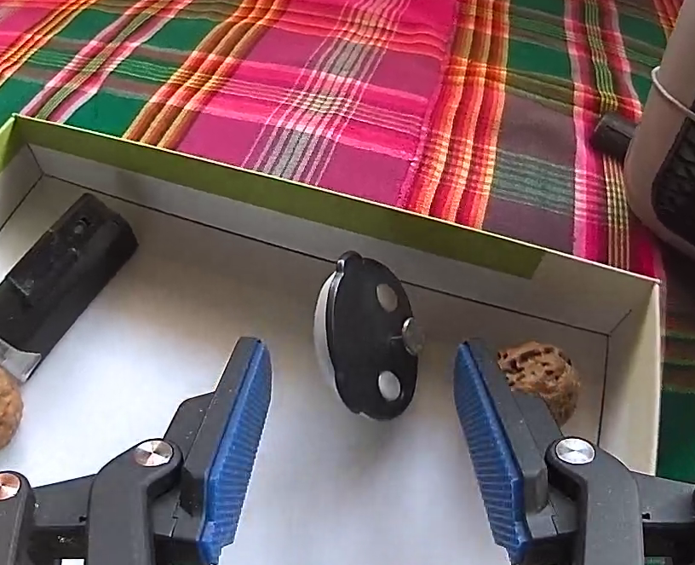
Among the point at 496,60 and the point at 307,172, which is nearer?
the point at 307,172

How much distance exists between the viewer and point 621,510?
64mm

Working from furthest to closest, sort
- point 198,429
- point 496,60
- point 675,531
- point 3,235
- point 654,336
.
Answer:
1. point 496,60
2. point 3,235
3. point 654,336
4. point 198,429
5. point 675,531

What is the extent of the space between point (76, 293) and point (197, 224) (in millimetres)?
52

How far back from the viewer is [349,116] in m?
0.222

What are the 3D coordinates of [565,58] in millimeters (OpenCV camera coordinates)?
(122, -122, 255)

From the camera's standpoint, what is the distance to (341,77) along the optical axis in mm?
237

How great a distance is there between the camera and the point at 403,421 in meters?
0.152

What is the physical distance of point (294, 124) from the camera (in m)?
0.216

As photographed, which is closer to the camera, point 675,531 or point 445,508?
point 675,531

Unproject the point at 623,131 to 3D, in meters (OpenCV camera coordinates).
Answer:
(0.127, -0.067, 0.211)

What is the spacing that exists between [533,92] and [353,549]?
21.4 cm

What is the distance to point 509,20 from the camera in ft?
0.897

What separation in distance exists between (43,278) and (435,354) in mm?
129

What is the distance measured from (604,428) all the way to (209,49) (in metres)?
0.249

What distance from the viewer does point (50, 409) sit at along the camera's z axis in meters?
0.149

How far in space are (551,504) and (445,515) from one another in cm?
7.1

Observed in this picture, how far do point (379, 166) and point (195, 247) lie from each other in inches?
3.10

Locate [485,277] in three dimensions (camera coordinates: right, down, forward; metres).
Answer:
(0.043, -0.001, 0.159)

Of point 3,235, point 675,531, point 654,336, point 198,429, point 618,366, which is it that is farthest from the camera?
point 3,235

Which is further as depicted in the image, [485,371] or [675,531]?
[485,371]

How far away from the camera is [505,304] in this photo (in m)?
0.166

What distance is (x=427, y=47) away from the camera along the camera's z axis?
0.252 m
